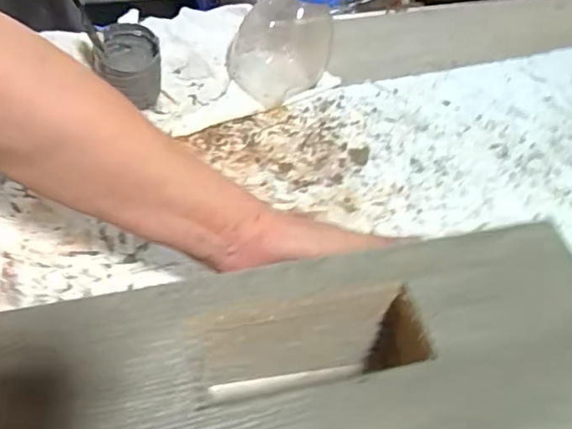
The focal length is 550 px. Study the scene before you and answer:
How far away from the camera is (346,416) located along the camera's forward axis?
294mm

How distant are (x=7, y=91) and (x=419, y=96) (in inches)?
18.29

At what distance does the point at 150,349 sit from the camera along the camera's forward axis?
0.961 feet

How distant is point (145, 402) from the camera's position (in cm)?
27.8

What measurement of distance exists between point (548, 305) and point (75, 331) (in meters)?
0.276

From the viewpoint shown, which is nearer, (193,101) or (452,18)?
(193,101)

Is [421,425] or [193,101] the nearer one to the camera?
[421,425]

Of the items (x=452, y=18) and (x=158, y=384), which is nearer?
(x=158, y=384)

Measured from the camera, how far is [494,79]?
2.161 feet

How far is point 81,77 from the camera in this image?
298mm

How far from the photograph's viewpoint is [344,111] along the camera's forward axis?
1.956 feet

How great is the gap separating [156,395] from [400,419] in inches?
4.97

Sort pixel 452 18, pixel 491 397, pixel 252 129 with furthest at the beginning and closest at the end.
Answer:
pixel 452 18 → pixel 252 129 → pixel 491 397

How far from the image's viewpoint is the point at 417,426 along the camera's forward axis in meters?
0.300

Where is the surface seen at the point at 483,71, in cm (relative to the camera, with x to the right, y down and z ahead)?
(22.4, -16.6, 66.6)

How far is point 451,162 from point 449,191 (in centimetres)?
3.5

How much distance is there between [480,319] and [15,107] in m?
0.284

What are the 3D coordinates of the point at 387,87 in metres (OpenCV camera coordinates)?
(0.109, -0.140, 0.623)

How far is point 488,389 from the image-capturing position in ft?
1.049

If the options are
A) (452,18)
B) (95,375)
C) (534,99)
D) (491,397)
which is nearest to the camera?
(95,375)

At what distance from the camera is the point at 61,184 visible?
11.92 inches

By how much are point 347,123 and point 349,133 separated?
1.5cm

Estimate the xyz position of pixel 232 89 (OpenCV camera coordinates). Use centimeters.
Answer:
(-5.8, -13.1, 57.4)
